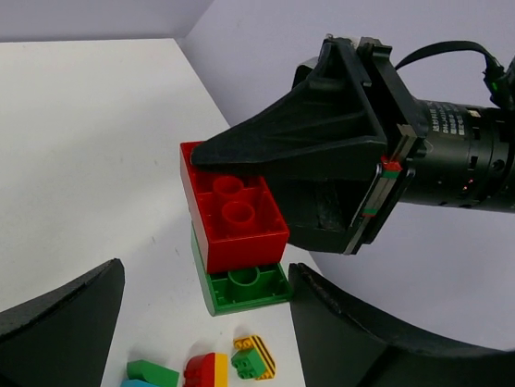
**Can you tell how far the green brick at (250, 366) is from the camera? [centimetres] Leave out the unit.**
45.5

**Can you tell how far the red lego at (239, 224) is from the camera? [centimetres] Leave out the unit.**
13.3

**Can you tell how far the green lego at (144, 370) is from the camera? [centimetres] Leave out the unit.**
35.9

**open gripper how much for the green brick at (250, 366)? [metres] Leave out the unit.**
0.037

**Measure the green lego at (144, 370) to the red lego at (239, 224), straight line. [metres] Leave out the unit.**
0.281

